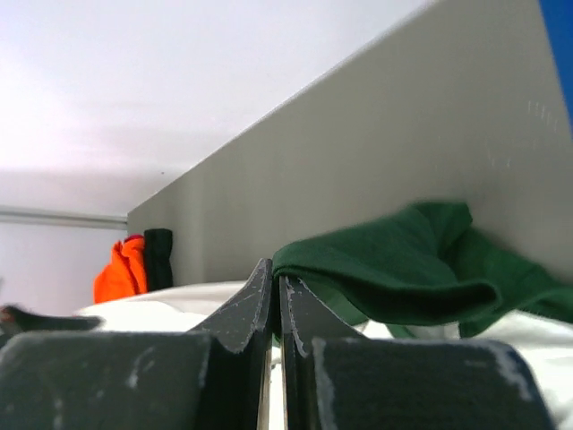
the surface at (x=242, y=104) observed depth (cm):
51
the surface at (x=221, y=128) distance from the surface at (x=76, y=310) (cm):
63
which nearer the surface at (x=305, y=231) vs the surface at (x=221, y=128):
surface at (x=305, y=231)
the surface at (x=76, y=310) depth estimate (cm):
86
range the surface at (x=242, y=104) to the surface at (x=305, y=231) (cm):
21
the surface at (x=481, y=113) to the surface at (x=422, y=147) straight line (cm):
6
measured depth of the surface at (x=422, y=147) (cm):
36
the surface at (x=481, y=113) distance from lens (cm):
32
